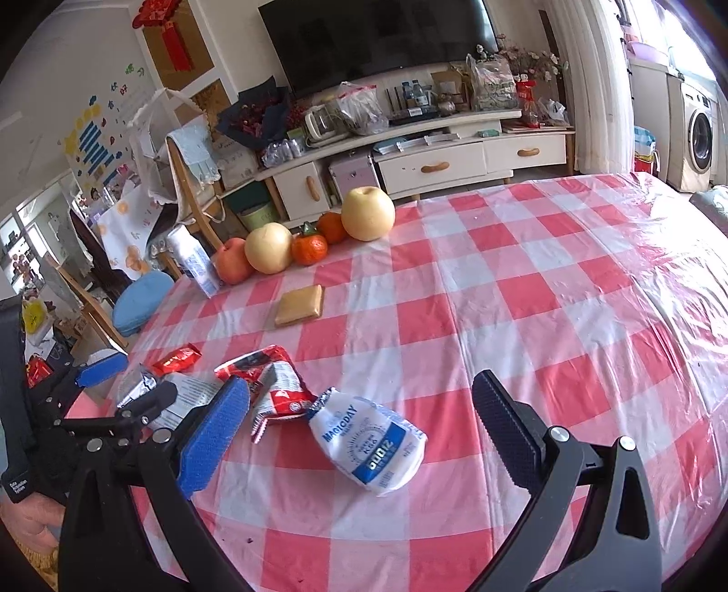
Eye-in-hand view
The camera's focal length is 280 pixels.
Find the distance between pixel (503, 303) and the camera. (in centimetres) around 25.0 centimetres
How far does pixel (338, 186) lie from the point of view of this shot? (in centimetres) around 132.7 centimetres
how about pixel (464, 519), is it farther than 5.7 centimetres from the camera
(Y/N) Y
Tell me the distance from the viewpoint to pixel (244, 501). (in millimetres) around 175 millimetres
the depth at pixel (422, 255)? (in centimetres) around 34.7 centimetres
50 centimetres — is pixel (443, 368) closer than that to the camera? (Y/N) Y
